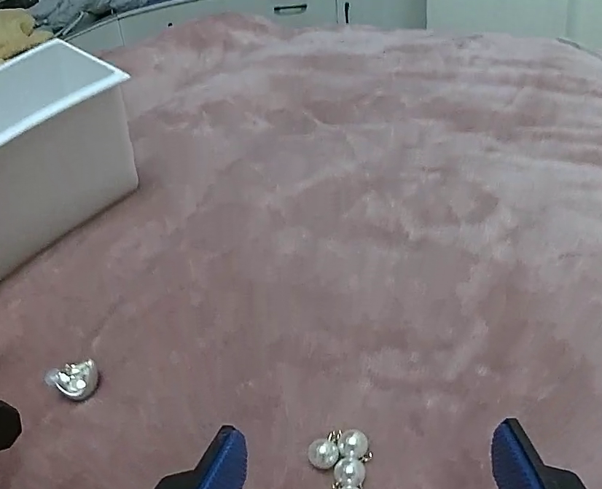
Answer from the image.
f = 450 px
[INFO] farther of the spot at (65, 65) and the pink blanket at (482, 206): the spot at (65, 65)
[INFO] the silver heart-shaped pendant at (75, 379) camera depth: 7.7 inches
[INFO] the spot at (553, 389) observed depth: 6.3 inches
